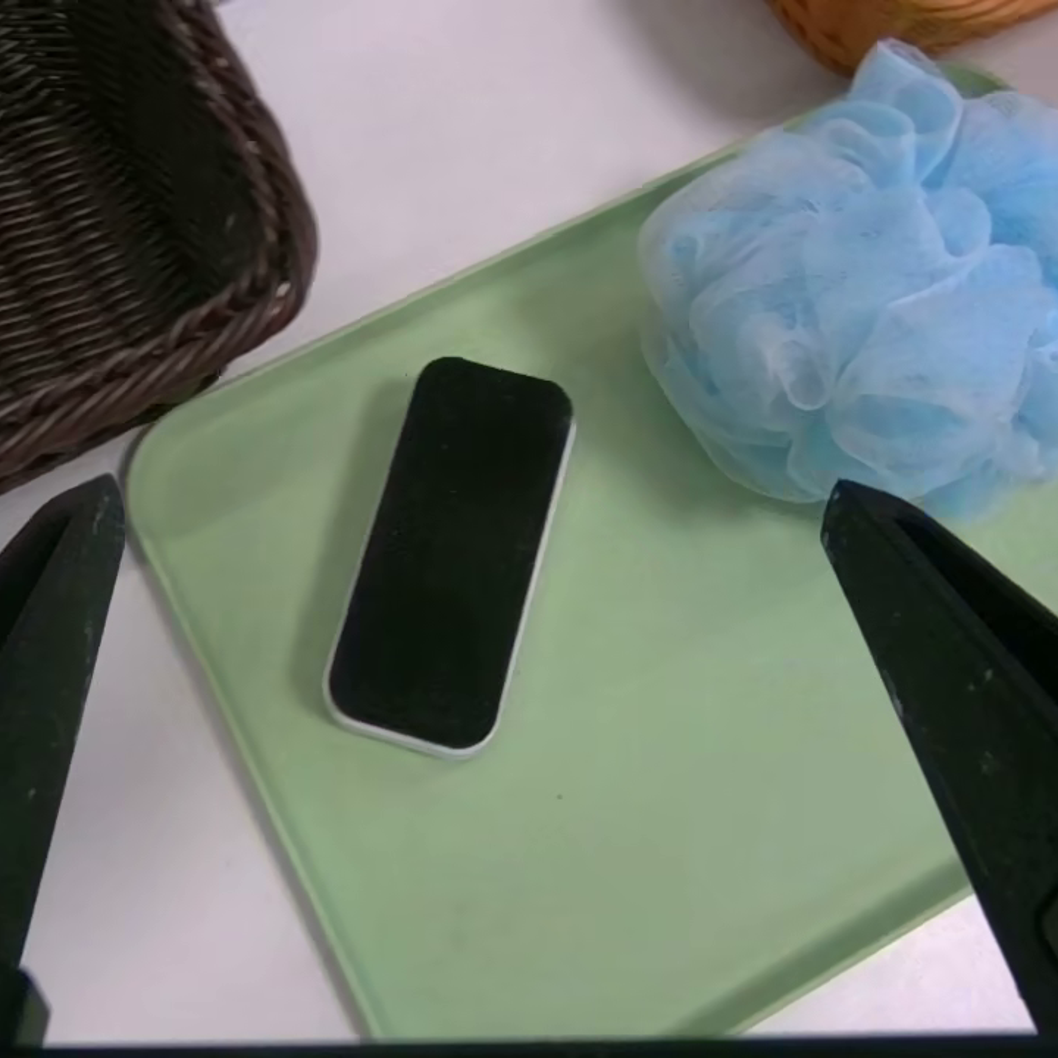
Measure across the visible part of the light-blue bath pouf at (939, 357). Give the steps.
Real span ≈ 12.6 cm
Opposite edges: (776, 131), (1029, 481)
Apparent span = √((1029 − 776)² + (481 − 131)²) = 432 px
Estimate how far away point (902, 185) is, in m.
0.259
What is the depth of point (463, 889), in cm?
31.0
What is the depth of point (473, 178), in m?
0.381
